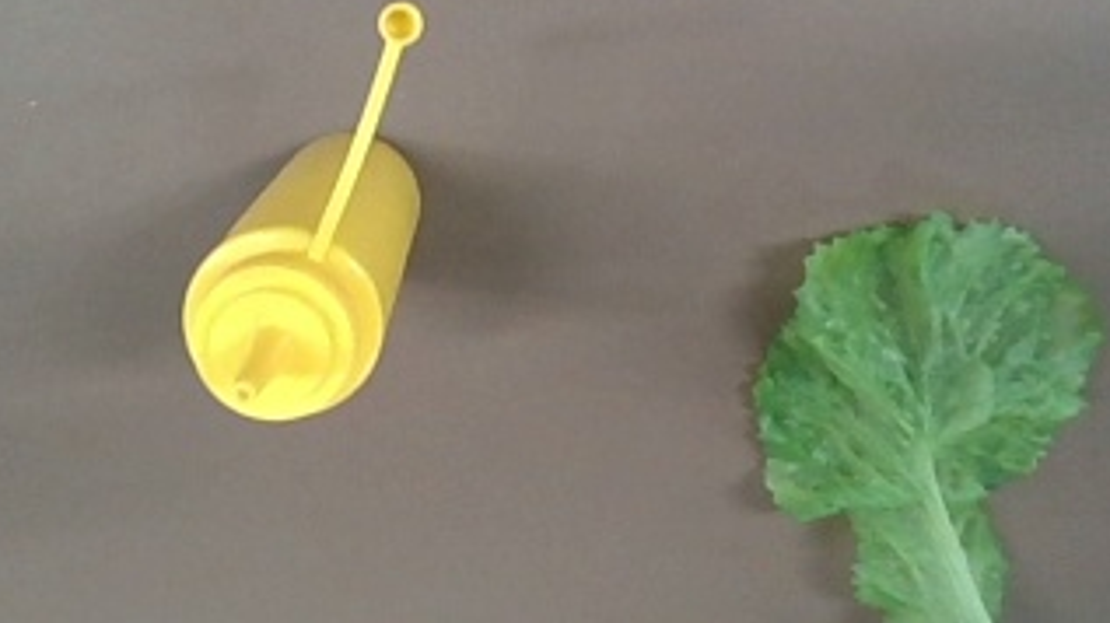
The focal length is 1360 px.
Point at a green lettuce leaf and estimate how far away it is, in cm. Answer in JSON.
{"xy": [926, 369], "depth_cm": 45.4}
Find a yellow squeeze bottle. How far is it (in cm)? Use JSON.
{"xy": [288, 302], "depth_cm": 30.9}
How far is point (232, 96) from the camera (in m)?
0.450
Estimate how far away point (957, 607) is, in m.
0.453
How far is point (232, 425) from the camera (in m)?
0.474
